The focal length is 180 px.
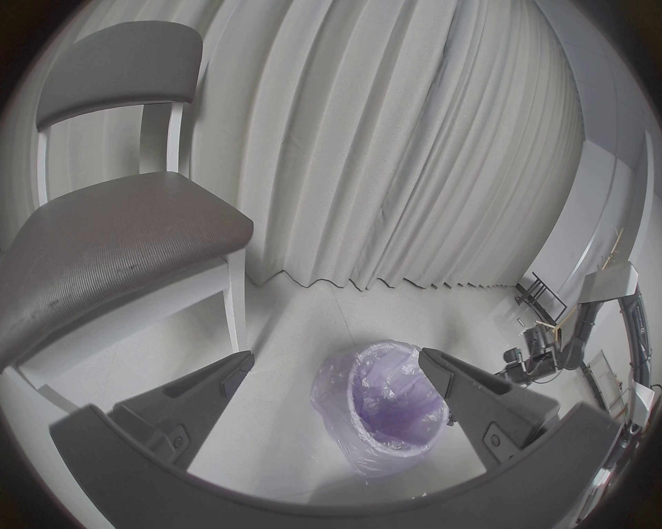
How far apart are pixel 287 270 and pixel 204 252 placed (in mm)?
645

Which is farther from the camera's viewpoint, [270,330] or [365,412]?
[270,330]

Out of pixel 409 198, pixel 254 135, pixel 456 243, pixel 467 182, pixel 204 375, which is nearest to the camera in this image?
pixel 204 375

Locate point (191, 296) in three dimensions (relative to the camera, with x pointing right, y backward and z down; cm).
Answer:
(-16.4, -17.5, 3.7)

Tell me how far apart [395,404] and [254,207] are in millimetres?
711

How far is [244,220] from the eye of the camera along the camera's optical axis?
193mm

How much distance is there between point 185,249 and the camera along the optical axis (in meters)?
0.131

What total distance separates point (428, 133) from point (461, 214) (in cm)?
51.7

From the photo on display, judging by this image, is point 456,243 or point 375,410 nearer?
point 375,410

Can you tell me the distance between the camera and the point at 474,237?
0.975 meters

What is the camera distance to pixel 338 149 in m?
0.480

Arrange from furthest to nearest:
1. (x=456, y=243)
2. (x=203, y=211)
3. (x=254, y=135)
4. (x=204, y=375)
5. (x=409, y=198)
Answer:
(x=456, y=243) > (x=409, y=198) > (x=254, y=135) > (x=203, y=211) > (x=204, y=375)

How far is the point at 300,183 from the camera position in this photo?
1.902 feet

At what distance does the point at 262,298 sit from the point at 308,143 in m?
0.575

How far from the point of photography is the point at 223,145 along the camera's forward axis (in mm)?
401

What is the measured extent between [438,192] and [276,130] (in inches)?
27.25

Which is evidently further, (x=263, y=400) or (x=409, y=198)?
(x=409, y=198)

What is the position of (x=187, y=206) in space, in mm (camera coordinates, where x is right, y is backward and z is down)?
(-172, -172, -71)

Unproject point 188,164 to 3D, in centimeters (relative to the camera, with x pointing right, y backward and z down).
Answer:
(-38.2, -35.5, -26.9)

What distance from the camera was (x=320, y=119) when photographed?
1.534ft

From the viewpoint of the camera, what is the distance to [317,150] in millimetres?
521

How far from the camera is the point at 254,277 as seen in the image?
0.676m

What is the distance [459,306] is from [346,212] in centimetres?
105.0
